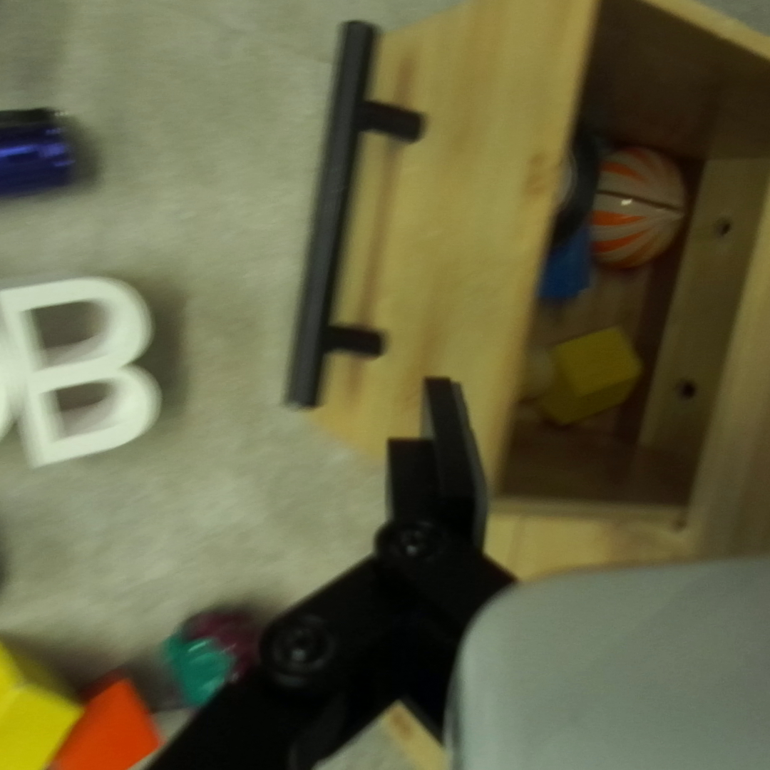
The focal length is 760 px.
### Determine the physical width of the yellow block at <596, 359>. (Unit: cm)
4.9 cm

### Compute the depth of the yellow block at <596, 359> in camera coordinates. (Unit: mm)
373 mm

